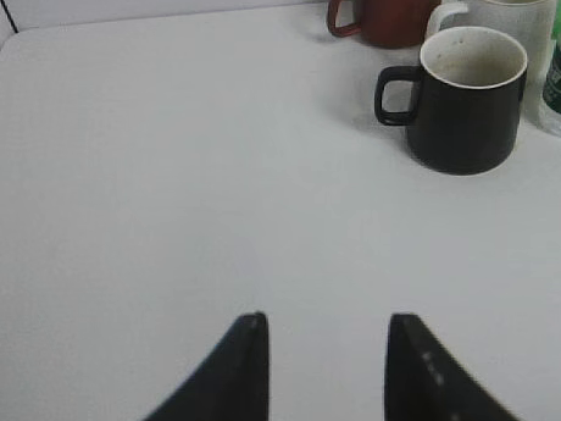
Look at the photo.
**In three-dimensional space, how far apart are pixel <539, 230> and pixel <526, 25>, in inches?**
7.4

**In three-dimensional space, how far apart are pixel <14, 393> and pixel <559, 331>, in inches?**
13.6

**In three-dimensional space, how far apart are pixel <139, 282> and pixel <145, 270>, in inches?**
0.4

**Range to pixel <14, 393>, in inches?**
15.3

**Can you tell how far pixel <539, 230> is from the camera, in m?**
0.438

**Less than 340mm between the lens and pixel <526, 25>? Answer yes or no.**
no

